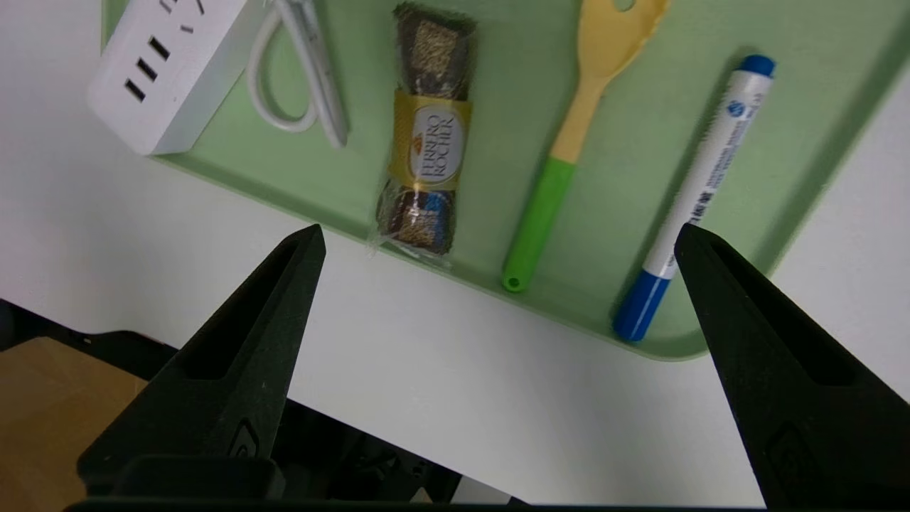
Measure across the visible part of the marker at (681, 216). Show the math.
Physical span ≈ 14.7 cm
Edge pixels: (620, 337), (763, 56)
Span in the image = √((763 - 620)² + (337 - 56)²) = 315 px
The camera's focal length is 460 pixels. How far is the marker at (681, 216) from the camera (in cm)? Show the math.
Depth = focal length × physical span / span in the image = 460 × 14.7 / 315 = 21.5 cm
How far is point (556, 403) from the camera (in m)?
0.29
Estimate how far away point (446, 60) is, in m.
0.21
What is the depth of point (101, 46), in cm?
27.2
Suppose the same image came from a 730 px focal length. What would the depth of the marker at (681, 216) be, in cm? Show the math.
Depth = focal length × physical span / span in the image = 730 × 14.7 / 315 = 34.1 cm
